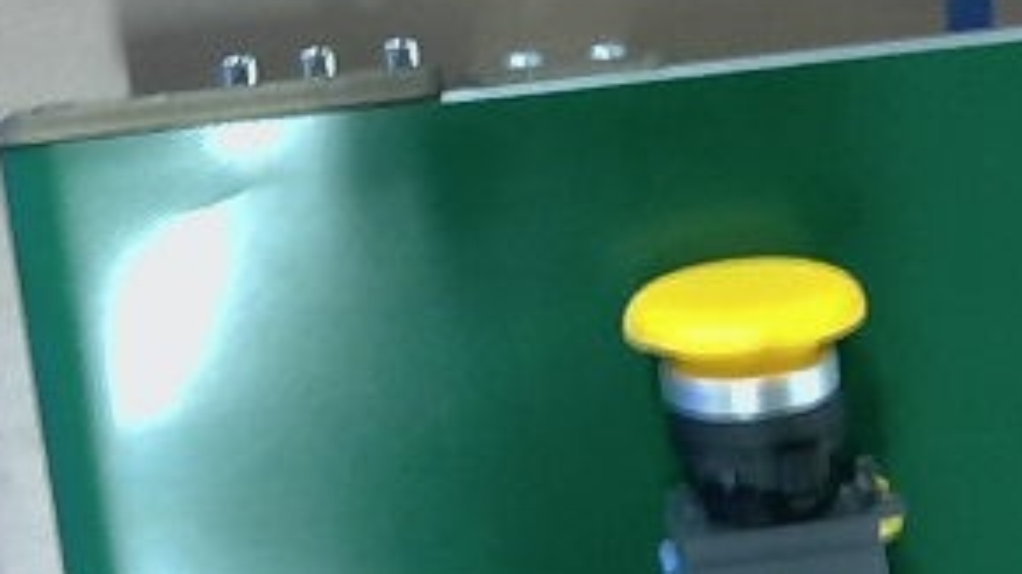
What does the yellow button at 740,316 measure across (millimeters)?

20 mm

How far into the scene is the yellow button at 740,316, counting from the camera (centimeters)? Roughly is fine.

27 cm

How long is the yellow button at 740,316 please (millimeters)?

40 mm

